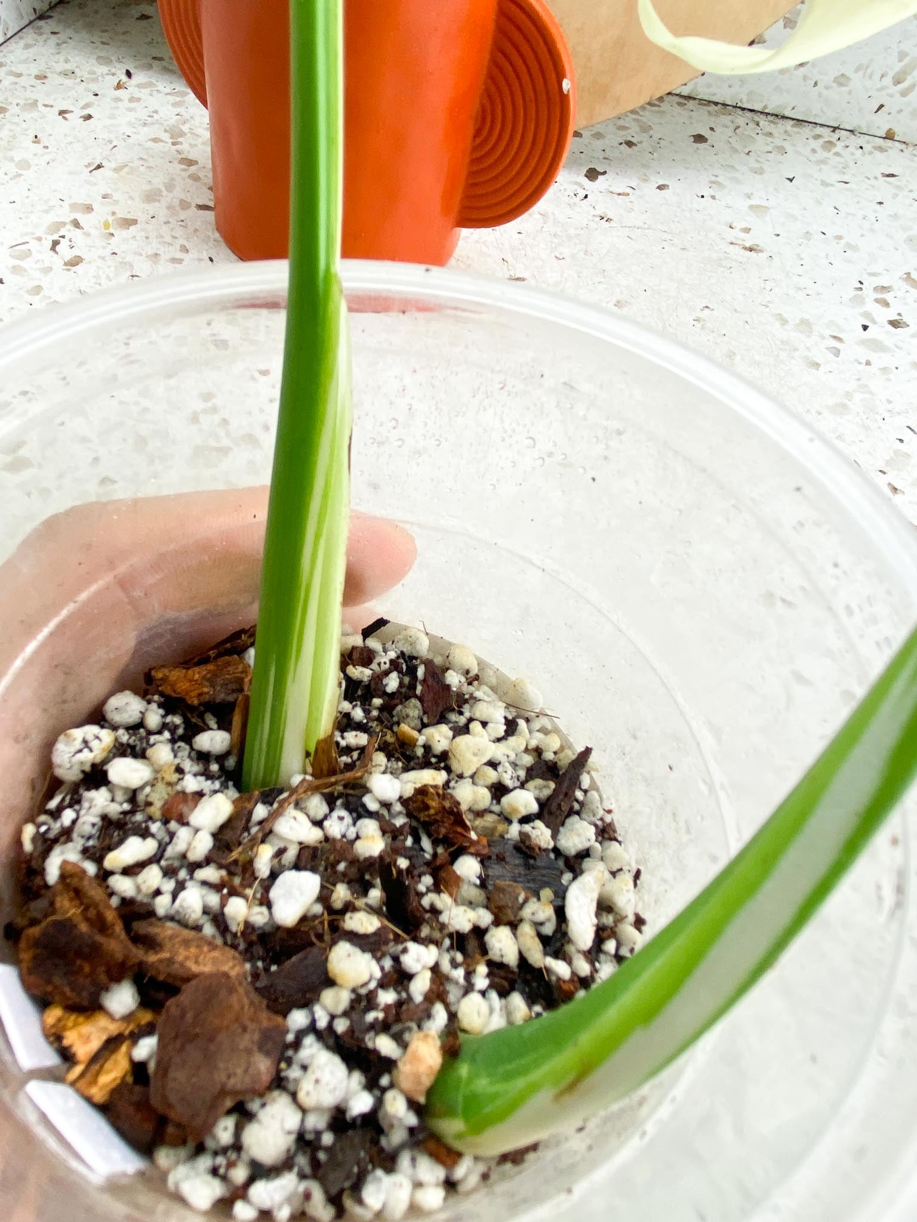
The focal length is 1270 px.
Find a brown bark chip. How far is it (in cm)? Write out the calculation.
Location: (213, 1051)
Opposite edges: (179, 1123), (246, 984)
Span in pixels = √((246 - 179)² + (1123 - 984)²) = 154 px
Actual span ≈ 2.2 cm
Depth = focal length · actual span / span in pixels = 1270 · 2.2 / 154 = 18.1 cm
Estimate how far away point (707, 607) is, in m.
0.231
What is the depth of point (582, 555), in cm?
24.6
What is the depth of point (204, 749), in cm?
21.8
